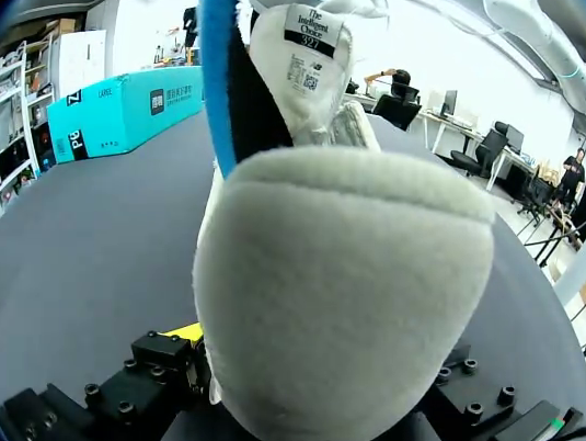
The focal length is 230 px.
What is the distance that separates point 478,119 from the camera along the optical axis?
258.9cm

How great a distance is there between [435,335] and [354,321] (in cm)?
2.0

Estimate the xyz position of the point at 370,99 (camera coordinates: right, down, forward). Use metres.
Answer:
(0.820, -1.322, 2.158)

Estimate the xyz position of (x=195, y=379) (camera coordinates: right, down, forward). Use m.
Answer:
(-0.036, 0.056, 0.063)

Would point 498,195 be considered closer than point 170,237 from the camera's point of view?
No

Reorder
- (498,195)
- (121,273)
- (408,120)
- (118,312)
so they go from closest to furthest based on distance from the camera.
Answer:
(118,312), (121,273), (408,120), (498,195)

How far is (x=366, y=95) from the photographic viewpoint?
7.734ft

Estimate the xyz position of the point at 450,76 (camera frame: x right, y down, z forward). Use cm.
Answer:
(225.7, -217.3, 230.3)

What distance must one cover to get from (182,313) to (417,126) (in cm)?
339.7

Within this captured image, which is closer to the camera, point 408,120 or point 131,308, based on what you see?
point 131,308

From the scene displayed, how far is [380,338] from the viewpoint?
0.039 m

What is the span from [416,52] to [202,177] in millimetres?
3461

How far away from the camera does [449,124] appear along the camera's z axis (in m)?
2.319

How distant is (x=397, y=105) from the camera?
1862 mm

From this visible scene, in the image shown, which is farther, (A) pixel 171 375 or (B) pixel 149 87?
(B) pixel 149 87

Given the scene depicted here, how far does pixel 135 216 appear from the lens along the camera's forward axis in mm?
200

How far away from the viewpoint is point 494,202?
7.588ft

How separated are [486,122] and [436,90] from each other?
3.877 ft

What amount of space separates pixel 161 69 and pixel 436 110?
136.57 inches

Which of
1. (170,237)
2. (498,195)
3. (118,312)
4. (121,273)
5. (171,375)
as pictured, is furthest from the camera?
(498,195)

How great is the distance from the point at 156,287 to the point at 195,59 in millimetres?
2956

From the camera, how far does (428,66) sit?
228.8cm

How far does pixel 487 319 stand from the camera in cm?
13.0
